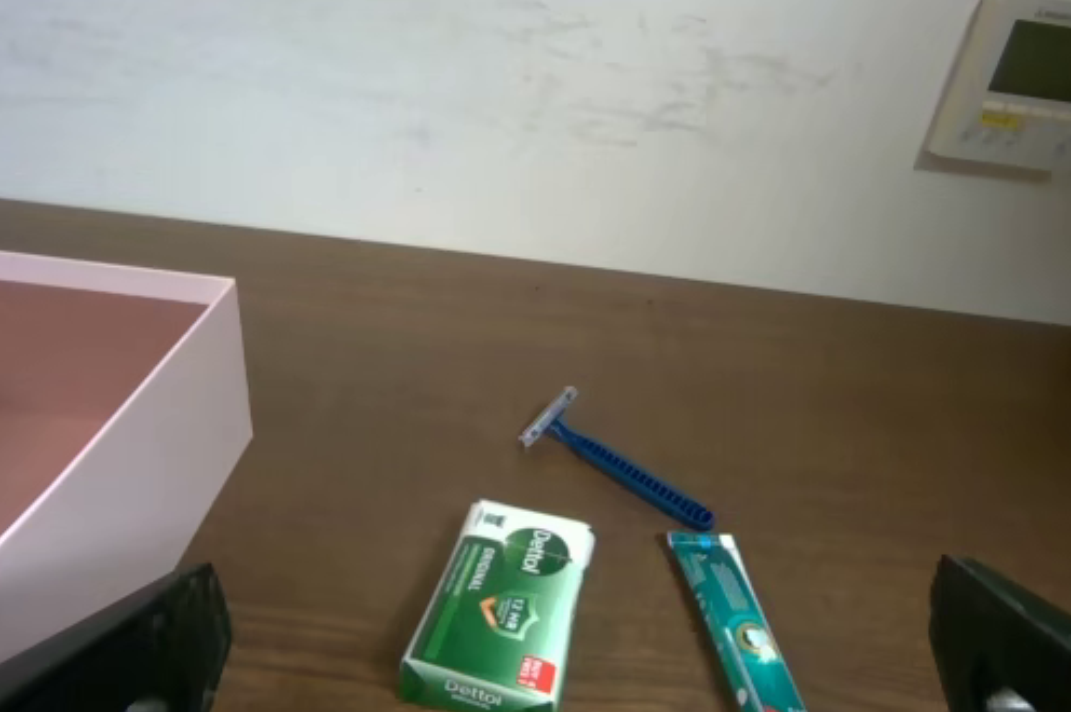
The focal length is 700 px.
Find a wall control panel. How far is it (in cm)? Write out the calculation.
Position in the image: (1046, 78)
Edge pixels: (1024, 166), (1048, 2)
Span in pixels = sqrt((1048 - 1024)^2 + (166 - 2)^2) = 166 px
Real span: about 12.7 cm
Distance from the camera = focal length * real span / span in pixels = 700 * 12.7 / 166 = 53.6 cm
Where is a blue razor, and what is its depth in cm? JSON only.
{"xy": [612, 460], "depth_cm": 38.4}
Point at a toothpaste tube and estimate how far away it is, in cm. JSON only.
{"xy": [743, 639], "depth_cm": 28.4}
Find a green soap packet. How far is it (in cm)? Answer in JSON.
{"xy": [504, 605], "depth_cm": 27.0}
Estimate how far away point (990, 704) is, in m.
0.08
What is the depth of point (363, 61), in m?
0.55
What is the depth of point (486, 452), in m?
0.39
